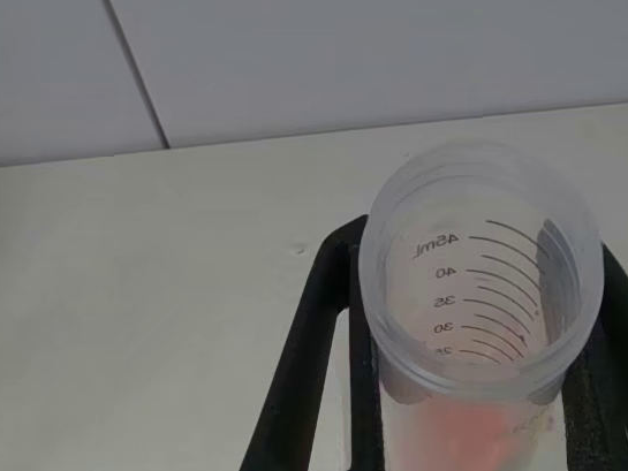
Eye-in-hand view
(1) The surface at (229, 350) and the surface at (59, 142): which of them is farther from the lens?
Solution: surface at (59, 142)
(2) Which is more close to camera, the surface at (97, 218) or the surface at (110, 431)?
Solution: surface at (110, 431)
(3) What's the distance between the surface at (110, 431) and the surface at (59, 142)? [cm] Just the number.
Solution: 18.0
(4) the depth at the surface at (216, 314)? [cm] Just the number.
Solution: 36.3
(5) What's the spatial distance between the surface at (97, 218) and the surface at (229, 350)? [cm] Just the number.
Solution: 11.8
(6) distance from camera to the surface at (301, 187)? [cm] Just the number.
Solution: 40.8
